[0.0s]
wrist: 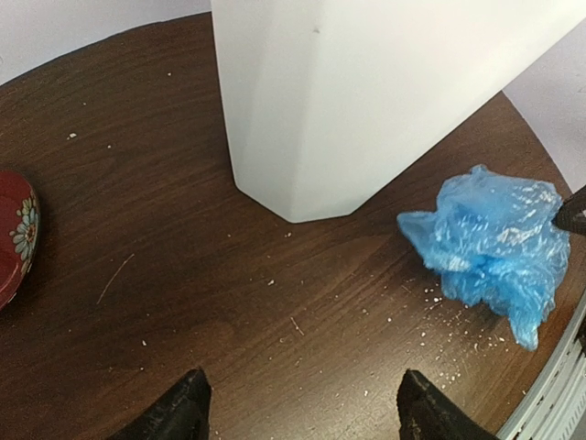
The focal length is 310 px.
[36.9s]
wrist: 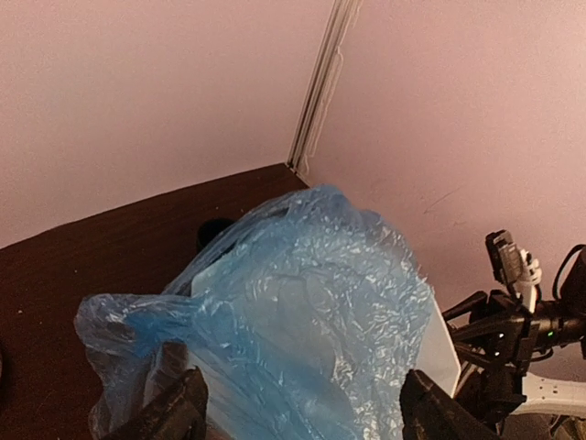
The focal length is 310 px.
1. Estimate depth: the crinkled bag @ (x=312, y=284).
8.7 inches.
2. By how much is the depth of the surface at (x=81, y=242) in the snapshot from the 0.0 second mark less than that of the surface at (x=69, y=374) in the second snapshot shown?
4.5 inches.
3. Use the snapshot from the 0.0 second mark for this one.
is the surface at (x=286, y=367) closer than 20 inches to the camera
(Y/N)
Y.
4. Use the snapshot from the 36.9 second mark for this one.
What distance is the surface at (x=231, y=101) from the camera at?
25.3 inches.
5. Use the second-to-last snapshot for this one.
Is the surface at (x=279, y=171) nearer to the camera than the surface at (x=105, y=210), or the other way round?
The surface at (x=279, y=171).
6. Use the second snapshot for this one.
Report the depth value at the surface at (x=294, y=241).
9.3 inches.
